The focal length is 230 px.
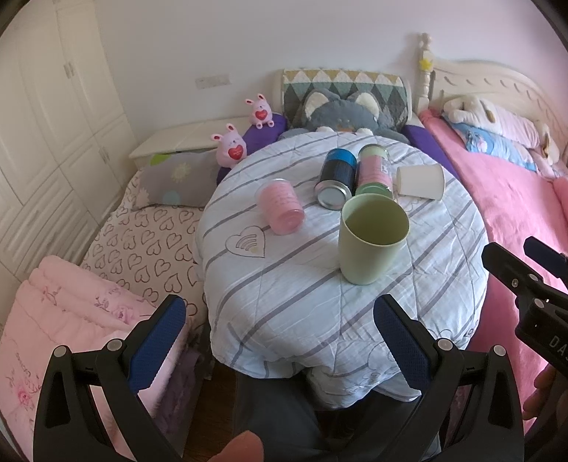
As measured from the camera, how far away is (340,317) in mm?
259

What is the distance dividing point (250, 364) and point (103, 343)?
16.15 inches

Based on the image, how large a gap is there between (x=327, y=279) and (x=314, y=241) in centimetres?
6.8

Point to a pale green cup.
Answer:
(371, 237)

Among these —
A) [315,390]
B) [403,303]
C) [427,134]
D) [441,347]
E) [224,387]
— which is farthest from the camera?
[427,134]

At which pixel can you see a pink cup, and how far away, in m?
[281,206], 0.328 m

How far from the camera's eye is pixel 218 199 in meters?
0.434

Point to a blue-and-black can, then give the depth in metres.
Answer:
[335,178], 0.348 metres

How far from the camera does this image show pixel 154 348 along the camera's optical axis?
0.071 meters

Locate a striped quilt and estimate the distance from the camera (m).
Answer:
(283, 283), 0.298 m

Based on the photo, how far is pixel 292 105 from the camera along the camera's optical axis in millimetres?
1062

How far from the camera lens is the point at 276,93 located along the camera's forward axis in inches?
41.41

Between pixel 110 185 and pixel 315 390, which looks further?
pixel 110 185

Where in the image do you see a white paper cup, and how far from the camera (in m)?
(420,179), 0.348 m

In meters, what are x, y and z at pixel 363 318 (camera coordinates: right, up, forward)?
(0.098, -0.107, 0.253)

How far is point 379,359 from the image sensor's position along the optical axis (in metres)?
0.228

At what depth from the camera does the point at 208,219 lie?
401 millimetres

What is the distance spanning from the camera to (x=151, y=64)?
1095 millimetres

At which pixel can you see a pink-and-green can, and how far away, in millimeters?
[374, 173], 344 millimeters

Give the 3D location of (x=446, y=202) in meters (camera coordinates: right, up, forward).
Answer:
(0.326, 0.056, 0.367)

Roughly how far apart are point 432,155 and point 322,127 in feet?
1.670

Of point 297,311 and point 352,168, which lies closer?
point 297,311

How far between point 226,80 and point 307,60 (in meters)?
0.533
